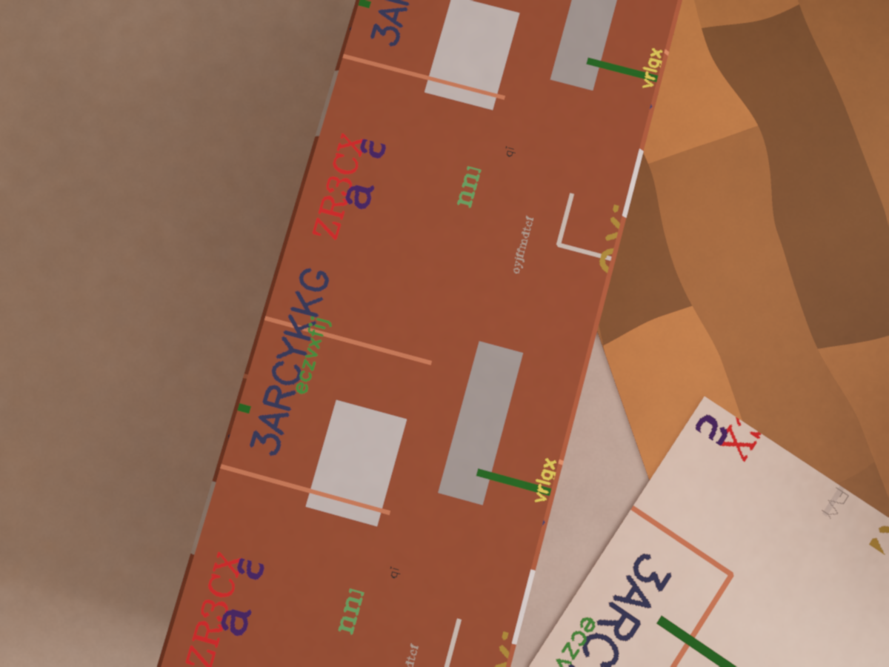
Q1. How much distance separates the camera from the spot at pixel <841, 655>?
[A] 8.9 inches
[B] 13.9 inches
[C] 21.6 inches
A1. [B] 13.9 inches

Q2. How far does the camera sit from the spot at pixel <608, 307>?
[A] 14.5 inches
[B] 27.3 inches
A2. [A] 14.5 inches

Q3. What is the depth value of the spot at pixel <598, 19>?
[A] 8.4 inches
[B] 30.0 inches
[C] 12.8 inches
[D] 19.6 inches
A3. [A] 8.4 inches

Q4. What distance separates the spot at pixel <85, 436> from the camera?
[A] 20.7 inches
[B] 14.3 inches
A4. [B] 14.3 inches

Q5. If you measured straight from the spot at pixel <608, 307> to the spot at pixel <603, 288> with a ruler, what would you get?
[A] 6.4 inches
[B] 12.7 inches
[C] 25.4 inches
A5. [A] 6.4 inches

Q6. How far does the camera sit from the spot at pixel <345, 285>?
[A] 13.9 inches
[B] 8.1 inches
A6. [B] 8.1 inches

Q7. What is the distance between the spot at pixel <187, 87> and the spot at pixel <345, 285>, measured point to point?
[A] 7.6 inches
[B] 3.8 inches
[C] 15.4 inches
[D] 30.9 inches
A7. [A] 7.6 inches

